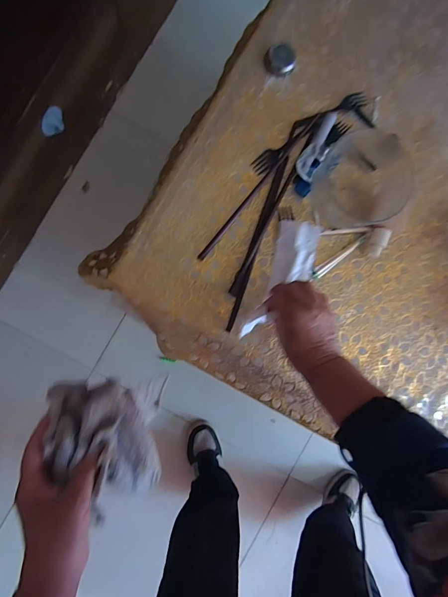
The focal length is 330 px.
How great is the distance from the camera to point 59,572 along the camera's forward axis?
0.256 metres

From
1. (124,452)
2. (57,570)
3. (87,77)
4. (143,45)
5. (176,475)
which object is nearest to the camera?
(57,570)

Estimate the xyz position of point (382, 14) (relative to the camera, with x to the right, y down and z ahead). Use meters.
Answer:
(0.221, -0.397, 0.458)

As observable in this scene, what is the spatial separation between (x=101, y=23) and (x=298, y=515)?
1.289 meters

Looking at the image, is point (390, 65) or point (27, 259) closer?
point (390, 65)

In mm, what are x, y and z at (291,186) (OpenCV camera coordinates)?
(92, -151, 441)

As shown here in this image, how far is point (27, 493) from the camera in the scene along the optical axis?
27.5 cm

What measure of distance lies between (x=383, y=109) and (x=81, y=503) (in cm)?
58.1

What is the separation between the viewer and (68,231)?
0.949 metres

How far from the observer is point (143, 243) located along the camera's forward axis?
0.422 m

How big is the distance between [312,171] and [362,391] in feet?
0.918

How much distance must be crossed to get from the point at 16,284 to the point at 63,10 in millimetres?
583

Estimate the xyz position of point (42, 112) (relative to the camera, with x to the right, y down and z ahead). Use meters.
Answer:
(-0.355, -0.363, 0.639)

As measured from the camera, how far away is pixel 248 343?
43.6 cm

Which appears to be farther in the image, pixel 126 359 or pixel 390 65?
pixel 126 359

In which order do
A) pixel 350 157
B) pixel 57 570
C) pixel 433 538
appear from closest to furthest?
pixel 433 538 < pixel 57 570 < pixel 350 157

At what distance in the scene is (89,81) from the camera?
707 millimetres

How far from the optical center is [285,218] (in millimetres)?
435

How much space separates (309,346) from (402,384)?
0.207 m

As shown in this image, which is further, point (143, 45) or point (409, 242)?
point (143, 45)

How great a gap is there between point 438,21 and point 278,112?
27.2 cm

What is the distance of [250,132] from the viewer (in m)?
0.437

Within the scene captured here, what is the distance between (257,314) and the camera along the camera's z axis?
0.405 metres
